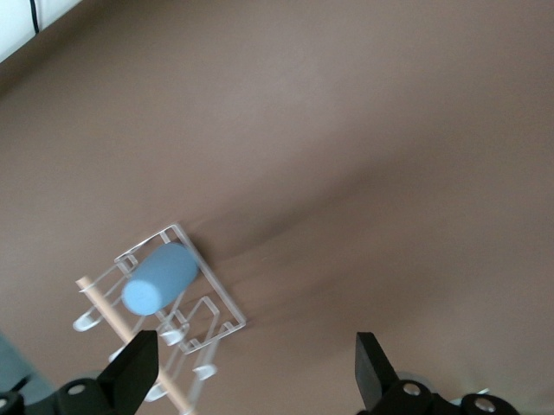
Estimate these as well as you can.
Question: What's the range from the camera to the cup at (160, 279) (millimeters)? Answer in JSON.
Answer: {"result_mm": 451}

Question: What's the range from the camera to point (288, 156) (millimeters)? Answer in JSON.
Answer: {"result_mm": 525}

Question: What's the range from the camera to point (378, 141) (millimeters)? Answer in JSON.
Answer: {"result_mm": 509}

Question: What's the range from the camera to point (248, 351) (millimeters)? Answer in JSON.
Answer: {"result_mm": 632}

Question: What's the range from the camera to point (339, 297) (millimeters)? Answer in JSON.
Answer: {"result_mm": 587}

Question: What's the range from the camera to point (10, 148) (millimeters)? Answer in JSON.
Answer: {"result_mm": 551}

